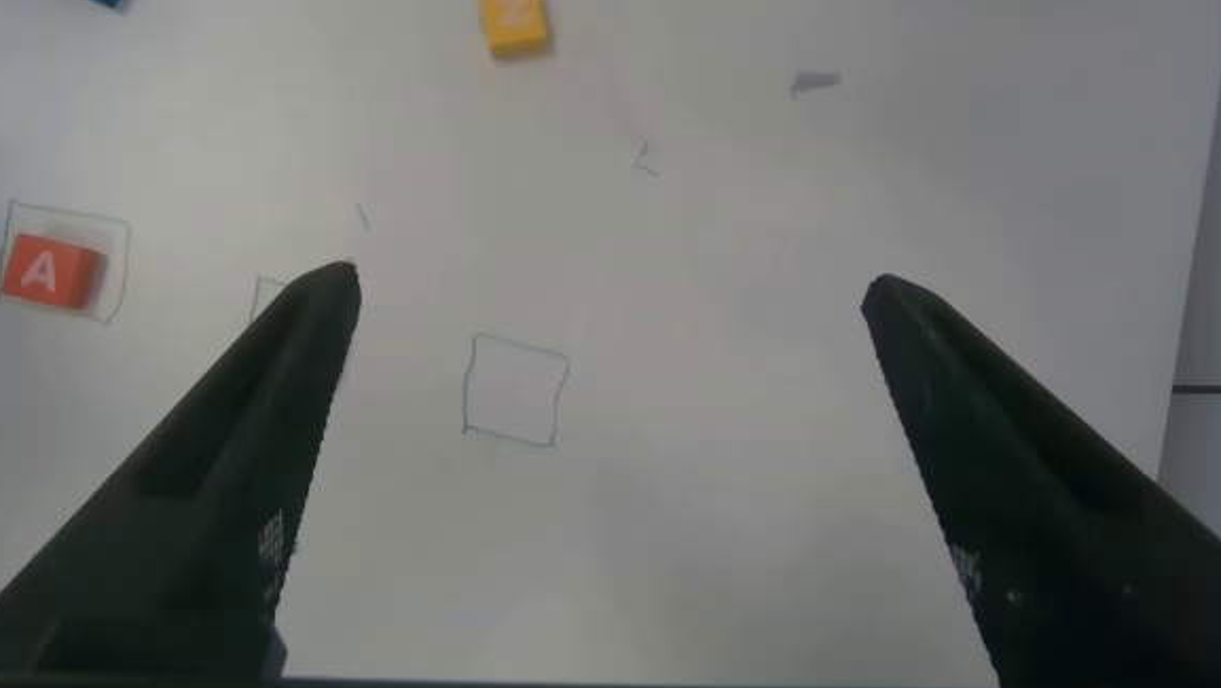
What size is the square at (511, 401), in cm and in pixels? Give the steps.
Physical size ≈ 4.8 cm
Edges: (505, 437), (522, 344)
Apparent size = sqrt((522 - 505)^2 + (437 - 344)^2) = 95 px
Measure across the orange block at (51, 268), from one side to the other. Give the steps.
Physical size ≈ 2.9 cm
Edges: (43, 304), (58, 242)
Apparent size = sqrt((58 - 43)^2 + (304 - 242)^2) = 64 px
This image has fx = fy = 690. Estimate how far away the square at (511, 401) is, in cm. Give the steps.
Depth = focal length * physical size / apparent size = 690 * 4.8 / 95 = 34.9 cm
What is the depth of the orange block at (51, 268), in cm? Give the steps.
Depth = focal length * physical size / apparent size = 690 * 2.9 / 64 = 31.3 cm
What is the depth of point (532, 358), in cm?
35.1
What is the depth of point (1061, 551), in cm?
7.7
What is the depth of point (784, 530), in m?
0.358
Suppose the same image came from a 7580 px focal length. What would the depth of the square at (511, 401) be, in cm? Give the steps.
Depth = focal length * physical size / apparent size = 7580 * 4.8 / 95 = 383.0 cm
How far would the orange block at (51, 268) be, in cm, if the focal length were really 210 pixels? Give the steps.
Depth = focal length * physical size / apparent size = 210 * 2.9 / 64 = 9.5 cm
